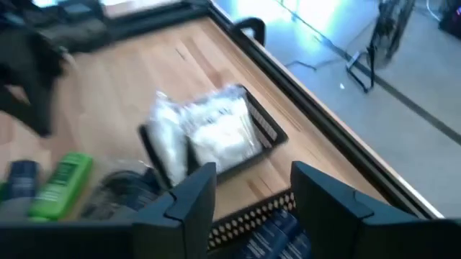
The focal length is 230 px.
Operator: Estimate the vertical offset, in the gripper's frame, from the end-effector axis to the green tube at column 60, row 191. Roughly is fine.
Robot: down: 4in
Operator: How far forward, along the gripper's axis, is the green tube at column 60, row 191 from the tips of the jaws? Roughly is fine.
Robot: approximately 5in
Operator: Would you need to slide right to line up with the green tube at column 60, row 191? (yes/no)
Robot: no
